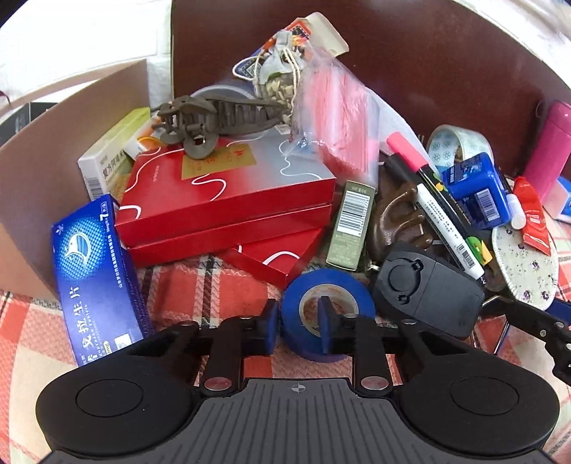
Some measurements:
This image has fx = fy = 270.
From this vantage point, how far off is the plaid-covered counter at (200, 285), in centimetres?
17.1 cm
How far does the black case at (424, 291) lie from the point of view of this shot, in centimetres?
15.4 cm
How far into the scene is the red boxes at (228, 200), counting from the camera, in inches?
5.7 in
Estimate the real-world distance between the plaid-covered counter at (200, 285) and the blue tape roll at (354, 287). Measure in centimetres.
10.2 cm
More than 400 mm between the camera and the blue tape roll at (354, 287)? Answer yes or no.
no
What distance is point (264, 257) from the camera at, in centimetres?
16.7 cm
